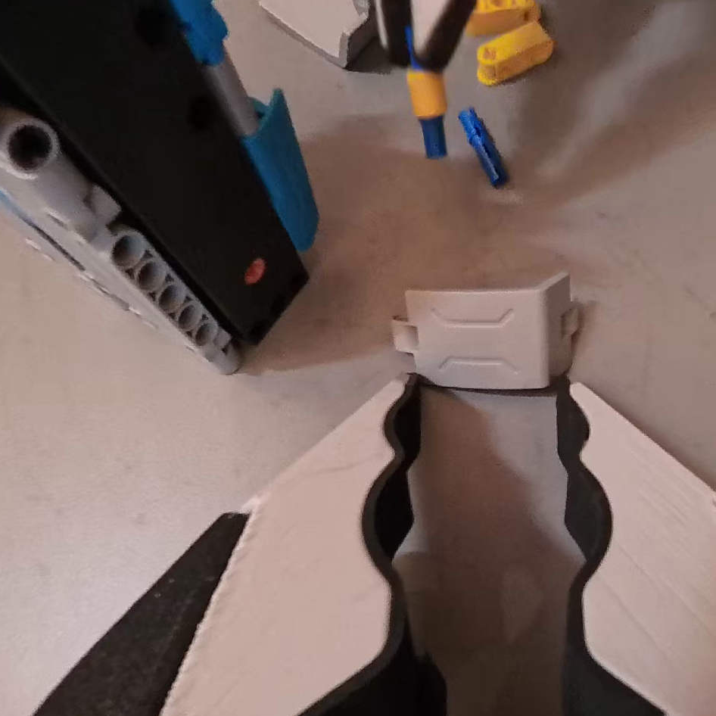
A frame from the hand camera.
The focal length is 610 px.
### Which of the yellow sleeve at (428, 109) or the loose blue pin at (483, 147) is the shorter distance from the camera? Answer in JSON.
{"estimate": "yellow sleeve"}

### Which of the flat grey hinged plate at (314, 2) or pixel (617, 144) is the shorter distance from the camera? Answer in JSON.
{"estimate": "pixel (617, 144)"}

### Which of pixel (101, 224) or pixel (328, 248) is the shorter distance from the camera? Answer in JSON.
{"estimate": "pixel (101, 224)"}

### Which of pixel (449, 506) or pixel (439, 222) is the shorter distance from the camera? Answer in JSON.
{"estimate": "pixel (449, 506)"}

### What's the distance from my viewpoint to pixel (284, 63) (centimeters)? Answer in JSON.
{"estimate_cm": 20.3}

### Camera-to-pixel (504, 57) range (centimeters)? Answer in JSON.
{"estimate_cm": 18.0}

### Please compute the straight-line distance between pixel (328, 248) and the yellow sleeve at (428, 109). Use centimeters. Answer in JSON.
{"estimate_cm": 5.4}

